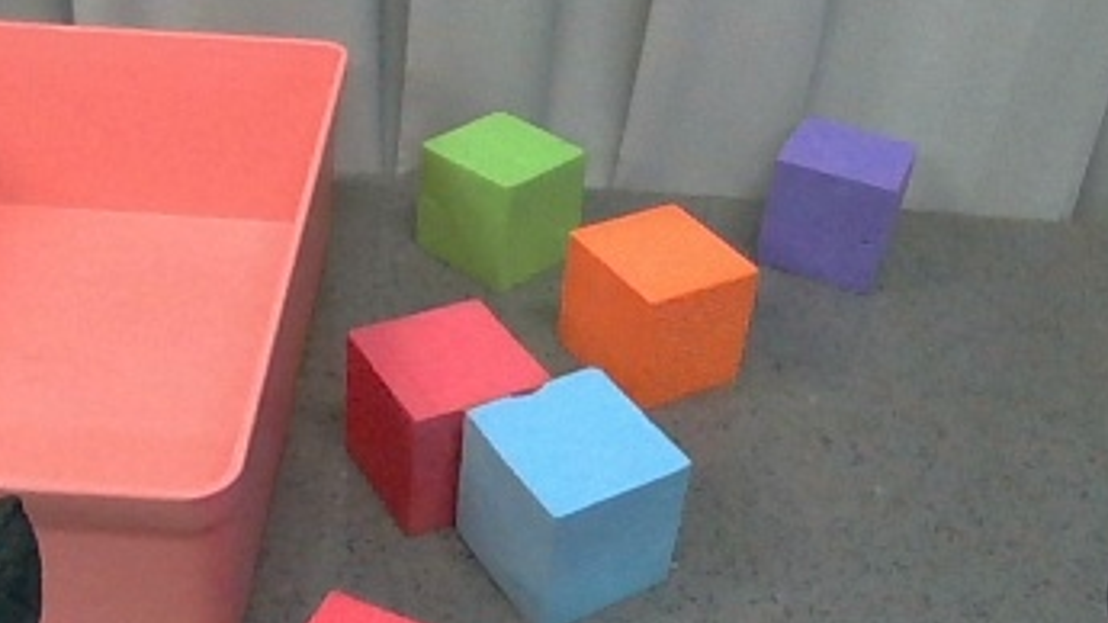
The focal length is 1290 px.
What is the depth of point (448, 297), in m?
0.632
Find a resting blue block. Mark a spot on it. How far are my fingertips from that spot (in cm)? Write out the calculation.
Where the fingertips would meet: at (578, 547), depth ≈ 10.2 cm
Resting blue block: at (573, 486), depth ≈ 42.7 cm
Forward = object depth − fingertip depth = 42.7 − 10.2 = 32.5 cm
Right of the fingertips ≈ 3.1 cm
Down from the fingertips ≈ 3.9 cm
Distance = √(forward² + right² + down²) = √(32.5² + 3.1² + 3.9²) = 32.9 cm
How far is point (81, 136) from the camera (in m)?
0.647
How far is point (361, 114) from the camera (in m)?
0.717
